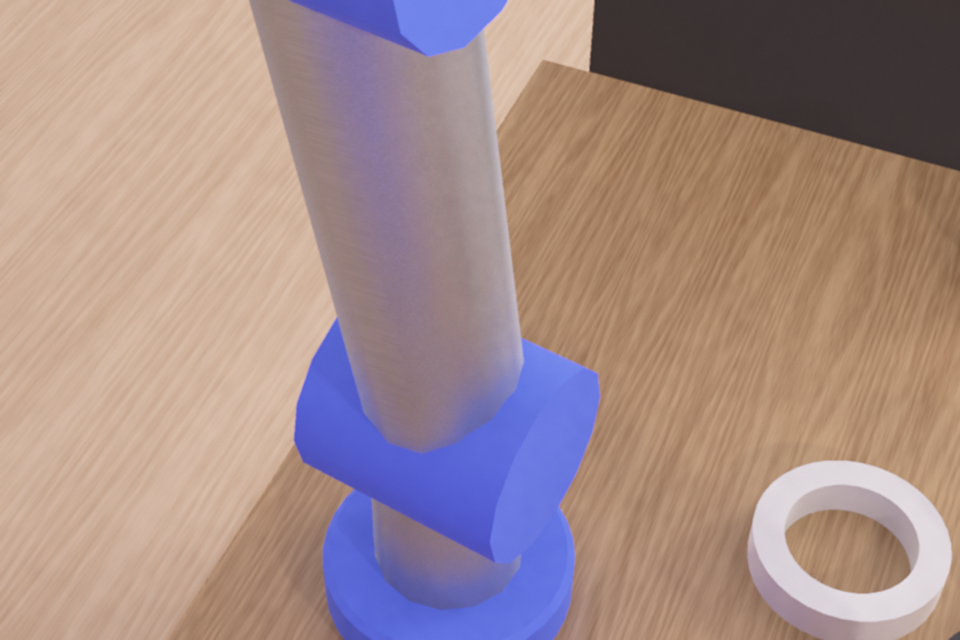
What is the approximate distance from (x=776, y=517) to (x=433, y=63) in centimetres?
46.3

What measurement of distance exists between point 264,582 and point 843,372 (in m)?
0.390

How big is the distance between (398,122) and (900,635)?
0.488 meters

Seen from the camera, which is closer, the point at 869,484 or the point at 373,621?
the point at 373,621

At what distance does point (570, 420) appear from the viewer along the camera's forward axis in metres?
0.822

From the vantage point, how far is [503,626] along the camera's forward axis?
885 mm

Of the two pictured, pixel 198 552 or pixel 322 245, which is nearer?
pixel 322 245

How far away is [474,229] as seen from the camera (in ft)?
2.185

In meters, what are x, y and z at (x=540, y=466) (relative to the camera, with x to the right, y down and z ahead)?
(0.029, 0.071, 0.809)

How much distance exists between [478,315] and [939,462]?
42.1cm

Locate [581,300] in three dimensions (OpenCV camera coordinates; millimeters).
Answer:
(67, -13, 1101)

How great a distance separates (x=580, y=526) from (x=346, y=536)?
14.2 centimetres

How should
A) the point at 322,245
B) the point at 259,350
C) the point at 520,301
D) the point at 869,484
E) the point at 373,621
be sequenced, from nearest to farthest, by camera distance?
1. the point at 322,245
2. the point at 373,621
3. the point at 869,484
4. the point at 520,301
5. the point at 259,350

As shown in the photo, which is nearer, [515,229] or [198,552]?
[515,229]

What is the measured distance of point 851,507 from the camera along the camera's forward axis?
982 mm

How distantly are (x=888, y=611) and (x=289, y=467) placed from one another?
0.358 m

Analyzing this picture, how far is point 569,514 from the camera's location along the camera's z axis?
98.0cm

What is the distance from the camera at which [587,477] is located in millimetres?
999

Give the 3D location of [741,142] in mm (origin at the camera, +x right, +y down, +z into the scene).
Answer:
(191, -130, 1214)

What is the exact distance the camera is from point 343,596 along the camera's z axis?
89.7cm

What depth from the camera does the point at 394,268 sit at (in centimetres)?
66.5

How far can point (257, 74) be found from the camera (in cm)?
252.5

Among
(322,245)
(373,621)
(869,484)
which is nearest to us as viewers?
(322,245)
